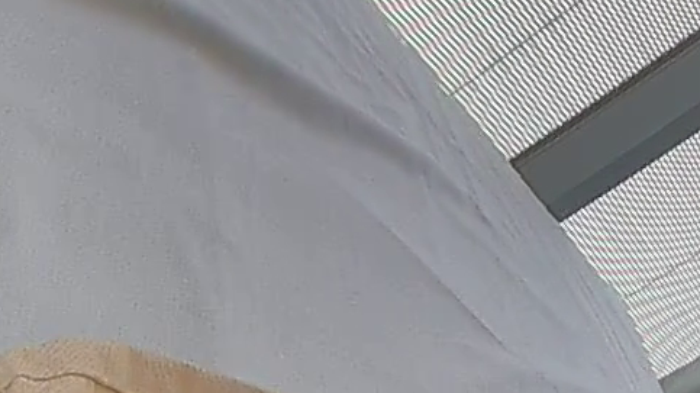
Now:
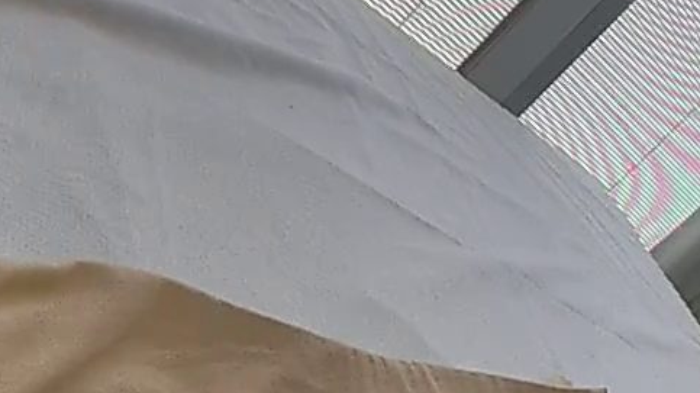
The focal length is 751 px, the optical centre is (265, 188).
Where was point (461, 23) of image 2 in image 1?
[510, 114]
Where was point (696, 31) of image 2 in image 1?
out of view
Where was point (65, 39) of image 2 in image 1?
[183, 69]
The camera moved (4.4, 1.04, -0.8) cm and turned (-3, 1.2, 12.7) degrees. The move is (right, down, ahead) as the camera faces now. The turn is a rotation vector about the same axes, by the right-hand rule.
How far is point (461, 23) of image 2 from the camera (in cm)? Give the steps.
In image 1: (510, 114)
Lens distortion: too large to triangulate
Depth by eye ≈ 146.1 cm
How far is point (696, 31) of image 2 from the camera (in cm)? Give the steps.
In image 1: out of view, so can't triangulate
Depth by eye ≈ 147.9 cm
